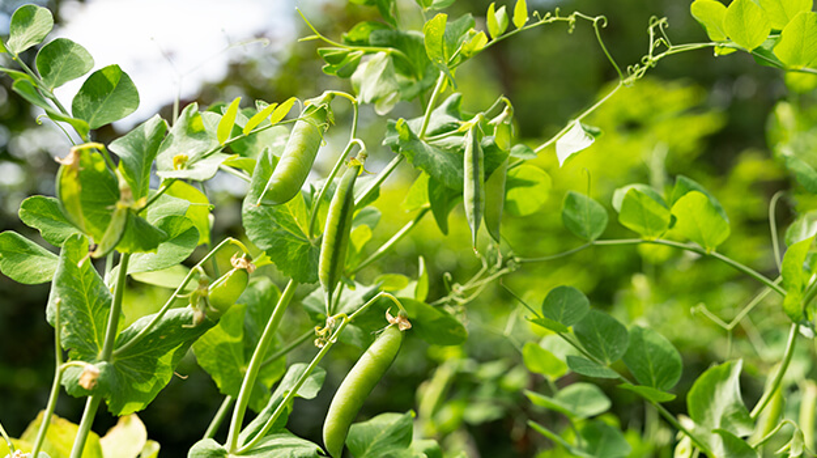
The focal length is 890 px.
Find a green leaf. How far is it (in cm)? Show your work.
Position in the image: (242, 344)
Edge pixels: (233, 395), (254, 280)
Span in the image = √((254 - 233)² + (395 - 280)²) = 117 px
Real span ≈ 6.2 cm
Distance = focal length × real span / span in the image = 890 × 6.2 / 117 = 47.2 cm
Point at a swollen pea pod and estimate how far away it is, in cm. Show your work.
Position in the image: (337, 230)
Edge pixels: (327, 310), (358, 155)
Span in the image = √((358 - 327)² + (310 - 155)²) = 158 px
Real span ≈ 6.8 cm
Distance = focal length × real span / span in the image = 890 × 6.8 / 158 = 38.3 cm
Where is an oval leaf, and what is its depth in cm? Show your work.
Position in the image: (105, 97)
Edge pixels: (75, 117), (132, 81)
Span in the image = √((132 - 75)² + (117 - 81)²) = 67 px
Real span ≈ 3.0 cm
Distance = focal length × real span / span in the image = 890 × 3.0 / 67 = 39.9 cm
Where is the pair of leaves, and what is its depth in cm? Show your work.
Position in the image: (90, 333)
Edge pixels: (56, 270), (161, 387)
Span in the image = √((161 - 56)² + (387 - 270)²) = 157 px
Real span ≈ 6.6 cm
Distance = focal length × real span / span in the image = 890 × 6.6 / 157 = 37.4 cm
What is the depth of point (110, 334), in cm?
35.9
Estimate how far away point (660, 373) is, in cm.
52.3
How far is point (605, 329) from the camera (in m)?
0.52
